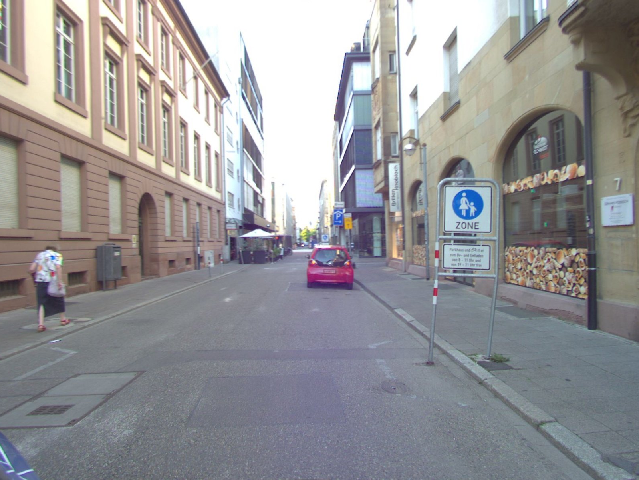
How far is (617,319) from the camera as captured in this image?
5.57m

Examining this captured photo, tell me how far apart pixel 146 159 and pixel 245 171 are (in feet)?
87.2

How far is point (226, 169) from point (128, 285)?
68.5ft

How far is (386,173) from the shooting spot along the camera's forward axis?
60.7ft

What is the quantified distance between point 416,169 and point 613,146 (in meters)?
10.1

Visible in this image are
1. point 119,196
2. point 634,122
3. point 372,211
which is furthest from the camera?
point 372,211

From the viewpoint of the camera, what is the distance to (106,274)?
1274cm

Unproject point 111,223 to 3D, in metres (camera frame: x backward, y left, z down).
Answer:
(-14.49, 7.68, -0.60)

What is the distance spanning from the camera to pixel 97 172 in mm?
13049

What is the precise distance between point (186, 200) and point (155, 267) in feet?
19.3

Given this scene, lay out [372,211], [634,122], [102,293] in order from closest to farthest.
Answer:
[634,122]
[102,293]
[372,211]

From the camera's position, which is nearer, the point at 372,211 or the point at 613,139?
the point at 613,139

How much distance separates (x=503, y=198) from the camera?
493 centimetres

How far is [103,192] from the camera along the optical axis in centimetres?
1343

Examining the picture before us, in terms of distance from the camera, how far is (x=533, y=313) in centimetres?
756

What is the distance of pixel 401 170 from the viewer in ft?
58.4

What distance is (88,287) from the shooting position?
12301 mm

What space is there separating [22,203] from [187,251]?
13057mm

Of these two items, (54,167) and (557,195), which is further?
(54,167)

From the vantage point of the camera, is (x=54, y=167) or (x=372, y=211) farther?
(x=372, y=211)

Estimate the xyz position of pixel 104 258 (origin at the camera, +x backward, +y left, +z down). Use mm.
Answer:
(-12744, 7003, 568)

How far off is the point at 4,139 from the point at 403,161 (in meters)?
14.0

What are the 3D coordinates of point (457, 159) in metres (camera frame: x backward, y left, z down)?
(-11.54, -3.95, -2.26)
